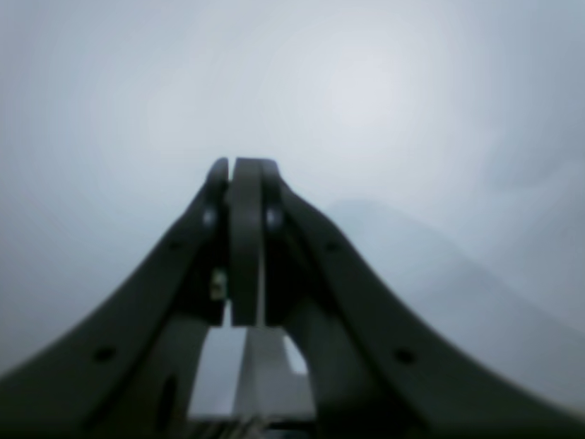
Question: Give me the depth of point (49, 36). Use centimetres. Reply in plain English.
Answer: Point (49, 36) is at a depth of 20.5 cm.

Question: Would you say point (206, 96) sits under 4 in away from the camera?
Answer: No.

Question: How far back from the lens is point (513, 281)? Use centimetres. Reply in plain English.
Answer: Point (513, 281) has a depth from the camera of 16.0 cm.

